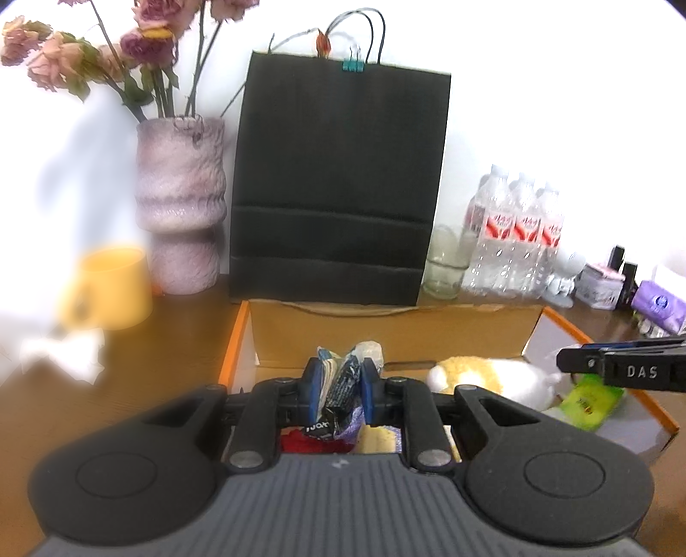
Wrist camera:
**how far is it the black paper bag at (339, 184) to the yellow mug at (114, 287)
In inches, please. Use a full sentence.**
The vector from the black paper bag at (339, 184) to the yellow mug at (114, 287) has a length of 11.5 inches.

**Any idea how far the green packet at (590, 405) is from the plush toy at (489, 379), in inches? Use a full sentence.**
The actual distance between the green packet at (590, 405) and the plush toy at (489, 379) is close to 4.6 inches.

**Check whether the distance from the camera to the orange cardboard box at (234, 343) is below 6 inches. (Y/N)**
N.

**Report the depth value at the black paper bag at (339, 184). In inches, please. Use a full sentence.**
Seen from the camera, the black paper bag at (339, 184) lies at a depth of 14.7 inches.

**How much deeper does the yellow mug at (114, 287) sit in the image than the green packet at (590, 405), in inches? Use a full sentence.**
Depth-wise, the yellow mug at (114, 287) exceeds the green packet at (590, 405) by 3.3 inches.

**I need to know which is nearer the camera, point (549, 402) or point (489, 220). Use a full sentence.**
In this photo, of point (549, 402) and point (489, 220), the one closer to the camera is point (549, 402).

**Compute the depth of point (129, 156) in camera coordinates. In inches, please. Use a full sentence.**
Measured from the camera, point (129, 156) is 16.6 inches away.

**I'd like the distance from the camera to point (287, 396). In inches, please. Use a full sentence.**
In camera coordinates, point (287, 396) has a depth of 3.8 inches.

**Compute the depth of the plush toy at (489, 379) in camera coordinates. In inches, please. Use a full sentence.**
The plush toy at (489, 379) has a depth from the camera of 8.7 inches.

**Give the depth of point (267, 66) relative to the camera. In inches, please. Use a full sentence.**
The distance from the camera to point (267, 66) comes out to 12.3 inches.

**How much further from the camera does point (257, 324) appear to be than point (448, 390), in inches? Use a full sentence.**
Taking point (448, 390) as the reference, point (257, 324) is farther away by 2.3 inches.

